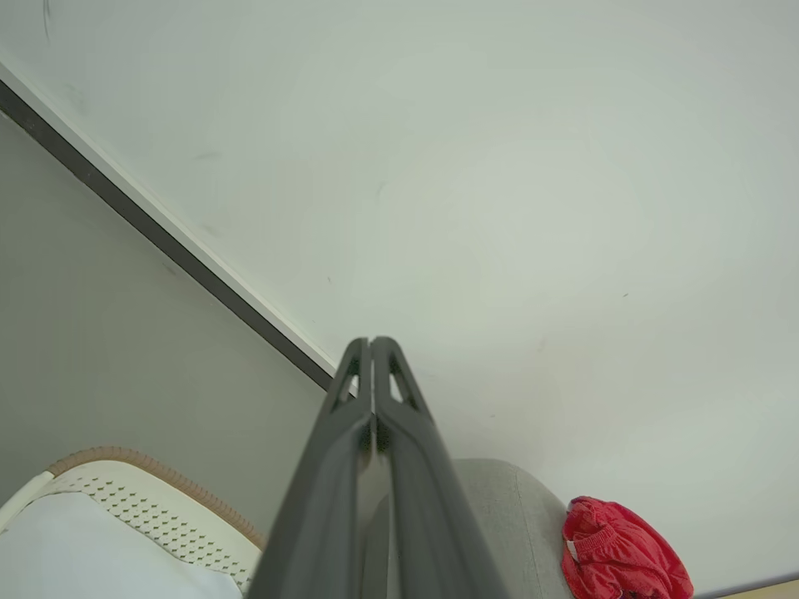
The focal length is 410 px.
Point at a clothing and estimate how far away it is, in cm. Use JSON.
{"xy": [618, 558], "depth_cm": 50.8}
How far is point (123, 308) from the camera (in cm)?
61.0
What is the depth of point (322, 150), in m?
0.601
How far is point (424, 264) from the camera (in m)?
0.699
